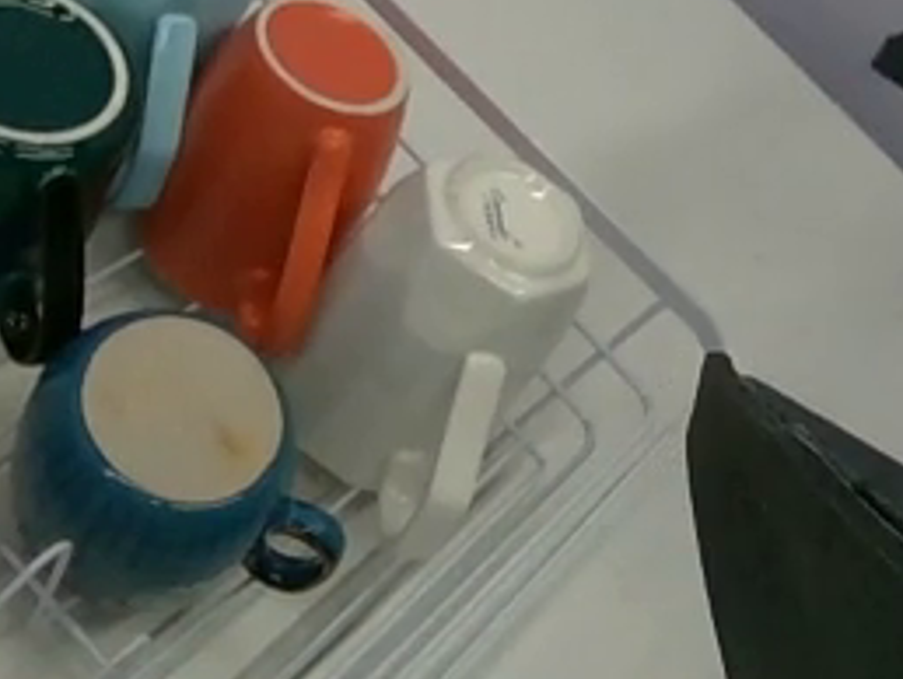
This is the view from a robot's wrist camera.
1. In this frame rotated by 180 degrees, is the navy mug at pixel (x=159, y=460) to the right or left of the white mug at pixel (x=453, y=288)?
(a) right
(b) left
a
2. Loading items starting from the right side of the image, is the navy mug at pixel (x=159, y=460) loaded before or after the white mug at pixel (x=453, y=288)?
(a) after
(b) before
a
